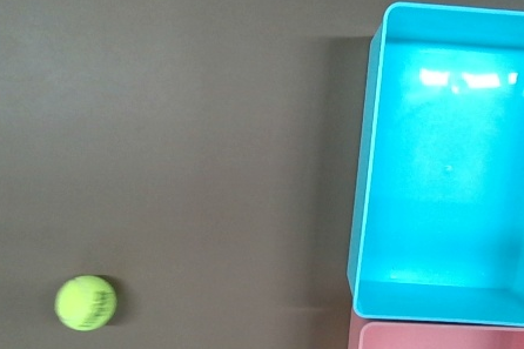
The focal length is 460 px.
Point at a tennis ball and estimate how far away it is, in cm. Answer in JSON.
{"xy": [85, 301], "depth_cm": 53.7}
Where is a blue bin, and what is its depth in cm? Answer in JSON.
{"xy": [489, 111], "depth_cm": 54.8}
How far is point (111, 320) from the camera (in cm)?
59.8
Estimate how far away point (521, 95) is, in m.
0.54
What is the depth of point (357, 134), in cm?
55.2
